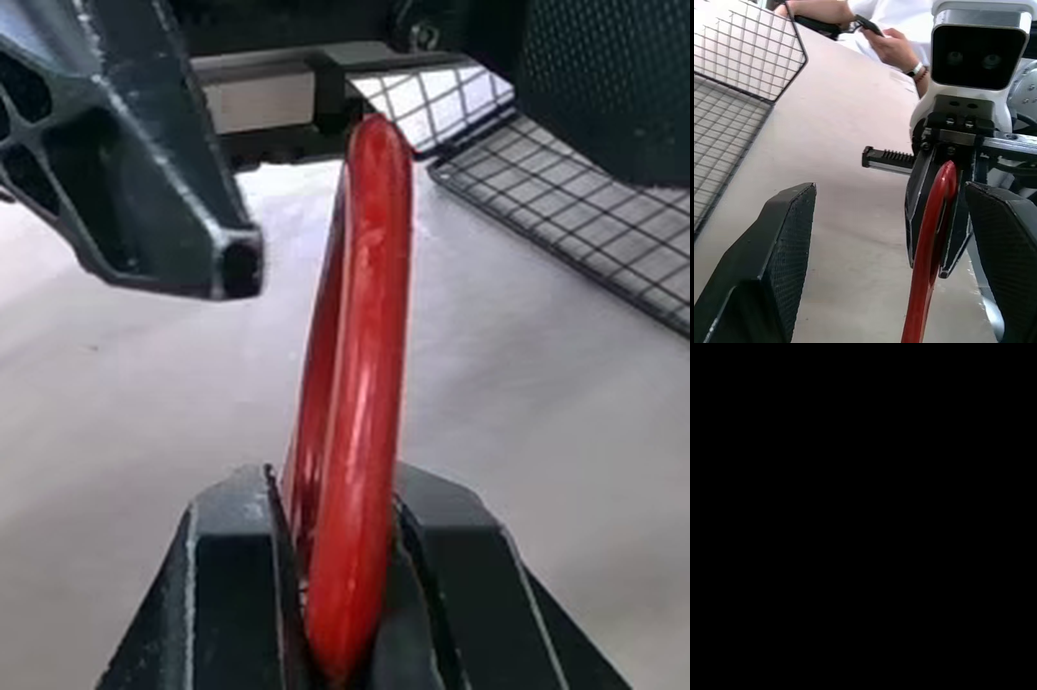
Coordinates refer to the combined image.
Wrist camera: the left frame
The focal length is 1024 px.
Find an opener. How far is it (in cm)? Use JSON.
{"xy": [351, 377], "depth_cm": 6.6}
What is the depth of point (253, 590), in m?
0.07
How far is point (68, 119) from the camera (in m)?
0.09
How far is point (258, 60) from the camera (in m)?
0.14
